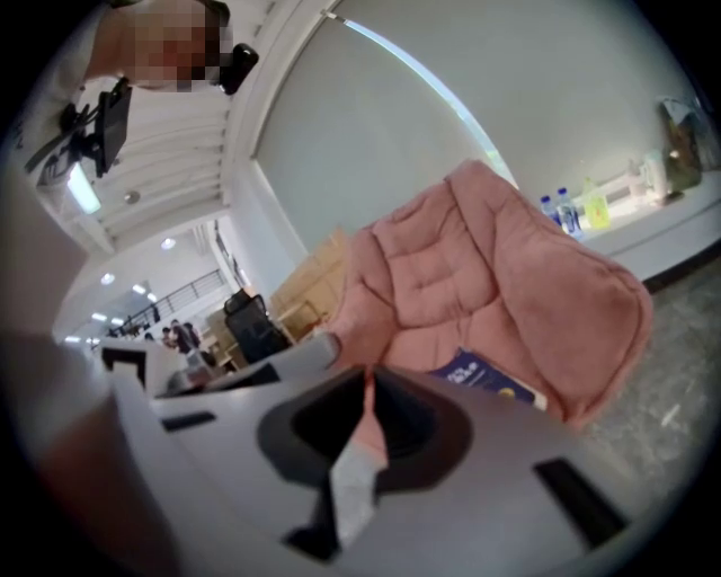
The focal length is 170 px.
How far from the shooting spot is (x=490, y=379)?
218 millimetres

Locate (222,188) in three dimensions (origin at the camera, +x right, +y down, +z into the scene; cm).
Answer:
(-209.5, -140.2, 185.5)

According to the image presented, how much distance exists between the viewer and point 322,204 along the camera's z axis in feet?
4.206

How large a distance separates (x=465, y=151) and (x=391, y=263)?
64.9cm

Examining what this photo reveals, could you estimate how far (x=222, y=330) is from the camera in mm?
2266

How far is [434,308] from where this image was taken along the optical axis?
0.505 m

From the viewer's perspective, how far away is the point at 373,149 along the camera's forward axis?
2.767 ft

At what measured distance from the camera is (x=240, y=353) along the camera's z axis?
2.096 m

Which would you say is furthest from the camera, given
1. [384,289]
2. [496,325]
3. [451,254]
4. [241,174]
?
[241,174]

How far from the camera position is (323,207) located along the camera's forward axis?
1290 mm

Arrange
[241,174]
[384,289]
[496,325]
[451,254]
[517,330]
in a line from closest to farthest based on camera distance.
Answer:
[517,330]
[496,325]
[451,254]
[384,289]
[241,174]

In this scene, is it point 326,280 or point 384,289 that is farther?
point 326,280

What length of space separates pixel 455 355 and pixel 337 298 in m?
1.039

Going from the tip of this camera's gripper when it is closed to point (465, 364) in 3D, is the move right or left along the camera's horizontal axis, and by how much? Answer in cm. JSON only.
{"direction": "right", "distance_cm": 21.1}

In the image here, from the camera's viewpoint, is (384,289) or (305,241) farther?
(305,241)

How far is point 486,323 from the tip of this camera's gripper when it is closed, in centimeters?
38.1

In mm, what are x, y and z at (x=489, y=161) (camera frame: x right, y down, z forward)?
(557, -551, 561)

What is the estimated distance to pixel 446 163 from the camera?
2.233ft

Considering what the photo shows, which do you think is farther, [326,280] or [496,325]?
[326,280]

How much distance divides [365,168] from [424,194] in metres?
0.571

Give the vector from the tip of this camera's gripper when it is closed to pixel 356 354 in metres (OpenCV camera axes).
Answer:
(-0.015, 0.117, 0.288)

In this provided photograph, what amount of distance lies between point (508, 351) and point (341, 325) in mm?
382

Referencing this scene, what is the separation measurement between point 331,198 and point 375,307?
3.351ft

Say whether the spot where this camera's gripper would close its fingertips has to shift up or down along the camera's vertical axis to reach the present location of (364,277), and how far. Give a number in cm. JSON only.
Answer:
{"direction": "up", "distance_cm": 7.7}

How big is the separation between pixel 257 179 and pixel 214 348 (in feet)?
9.866

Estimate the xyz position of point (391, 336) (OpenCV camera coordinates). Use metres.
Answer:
(0.081, 0.162, 0.512)

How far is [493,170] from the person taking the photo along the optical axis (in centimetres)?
56.9
